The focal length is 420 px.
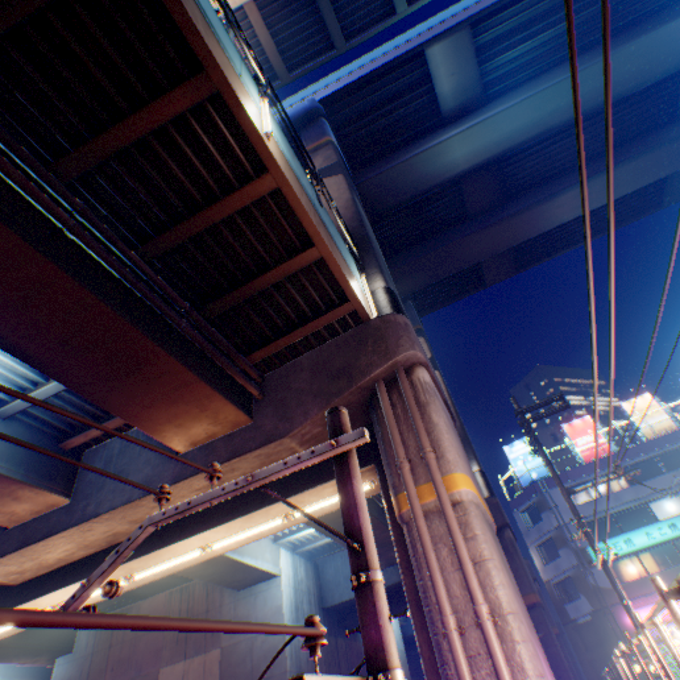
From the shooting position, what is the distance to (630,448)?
34.7 metres

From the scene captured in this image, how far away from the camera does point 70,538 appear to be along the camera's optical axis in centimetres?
1107

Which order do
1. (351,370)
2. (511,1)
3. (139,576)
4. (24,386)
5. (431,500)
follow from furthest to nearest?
(511,1) → (139,576) → (24,386) → (351,370) → (431,500)

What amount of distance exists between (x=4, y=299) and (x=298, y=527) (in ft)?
50.1

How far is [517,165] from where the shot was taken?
26.0 meters

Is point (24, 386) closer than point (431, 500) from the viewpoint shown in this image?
No

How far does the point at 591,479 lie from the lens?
34.7m

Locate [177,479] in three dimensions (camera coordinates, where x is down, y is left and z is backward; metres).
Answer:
(3.25, 3.76, -10.11)

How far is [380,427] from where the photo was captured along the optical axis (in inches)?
361

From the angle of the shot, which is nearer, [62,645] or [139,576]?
[139,576]

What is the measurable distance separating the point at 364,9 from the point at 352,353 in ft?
56.9

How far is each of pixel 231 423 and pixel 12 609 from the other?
30.8 feet

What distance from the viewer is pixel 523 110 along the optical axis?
870 inches

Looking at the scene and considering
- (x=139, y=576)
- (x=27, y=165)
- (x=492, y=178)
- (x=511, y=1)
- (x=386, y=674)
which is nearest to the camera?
(x=386, y=674)

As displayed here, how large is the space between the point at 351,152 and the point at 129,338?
19935mm

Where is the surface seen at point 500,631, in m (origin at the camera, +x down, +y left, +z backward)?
(4.42, -2.44, -6.22)

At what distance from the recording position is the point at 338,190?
16.3 metres

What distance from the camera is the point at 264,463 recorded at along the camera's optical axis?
33.1ft

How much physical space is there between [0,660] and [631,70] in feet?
137

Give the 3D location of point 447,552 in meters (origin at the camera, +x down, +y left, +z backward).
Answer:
(3.69, -1.88, -7.19)

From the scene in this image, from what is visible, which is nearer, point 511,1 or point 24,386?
point 24,386

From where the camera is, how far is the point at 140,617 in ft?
4.48

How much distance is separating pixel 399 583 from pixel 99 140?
20477 millimetres
